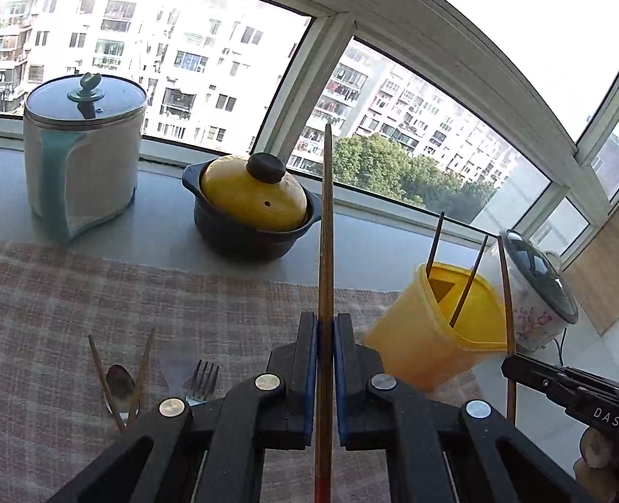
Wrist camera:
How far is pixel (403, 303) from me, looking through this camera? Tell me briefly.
Pixel (403, 303) is at a depth of 32.4 centimetres.
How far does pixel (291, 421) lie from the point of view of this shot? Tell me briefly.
The photo places pixel (291, 421) at a depth of 7.0 centimetres.
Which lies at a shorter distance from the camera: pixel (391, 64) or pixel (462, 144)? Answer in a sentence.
The nearer to the camera, of pixel (391, 64) and pixel (462, 144), is pixel (391, 64).
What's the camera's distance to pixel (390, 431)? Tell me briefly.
Pixel (390, 431) is at a depth of 6.6 centimetres.
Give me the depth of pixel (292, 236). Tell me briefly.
Along the camera's viewing axis, pixel (292, 236) is 37.4 centimetres out.
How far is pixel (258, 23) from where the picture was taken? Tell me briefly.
Pixel (258, 23) has a depth from the camera of 36.9 centimetres.
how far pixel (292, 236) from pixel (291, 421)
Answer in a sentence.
In the real scene, pixel (292, 236) and pixel (291, 421) are separated by 31.0 centimetres, point to point.
